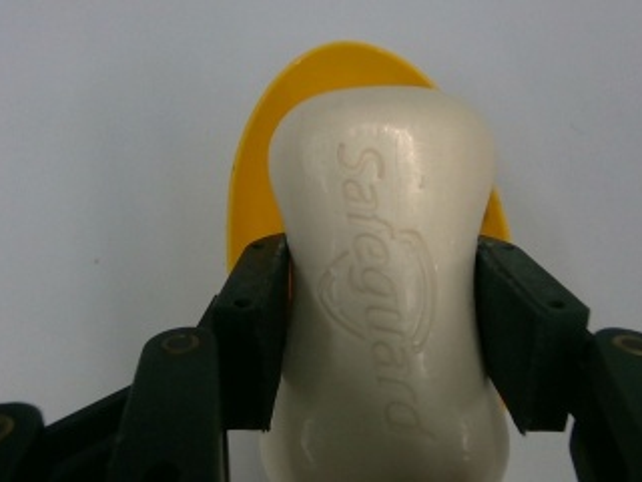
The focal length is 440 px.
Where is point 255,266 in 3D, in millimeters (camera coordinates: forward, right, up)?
(87, -13, -5)

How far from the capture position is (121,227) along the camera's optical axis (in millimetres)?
170

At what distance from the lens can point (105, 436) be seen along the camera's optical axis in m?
0.07

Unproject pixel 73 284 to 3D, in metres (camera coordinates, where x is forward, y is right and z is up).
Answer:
(0.167, -0.093, -0.016)

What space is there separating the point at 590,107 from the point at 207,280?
0.566ft

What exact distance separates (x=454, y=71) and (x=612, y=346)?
14.5 cm

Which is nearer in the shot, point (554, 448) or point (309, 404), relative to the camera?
point (309, 404)

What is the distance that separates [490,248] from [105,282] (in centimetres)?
14.1

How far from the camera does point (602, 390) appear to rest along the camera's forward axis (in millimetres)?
60

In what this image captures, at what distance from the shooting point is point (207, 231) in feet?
0.56

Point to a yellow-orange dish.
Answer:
(261, 171)

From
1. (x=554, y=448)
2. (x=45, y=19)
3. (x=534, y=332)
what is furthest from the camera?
(x=45, y=19)

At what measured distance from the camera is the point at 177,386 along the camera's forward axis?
61 millimetres

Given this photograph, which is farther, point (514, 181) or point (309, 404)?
point (514, 181)

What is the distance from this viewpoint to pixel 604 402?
0.195ft

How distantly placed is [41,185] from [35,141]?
1.8cm

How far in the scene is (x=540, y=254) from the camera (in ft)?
0.56

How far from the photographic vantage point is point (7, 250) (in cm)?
16.9
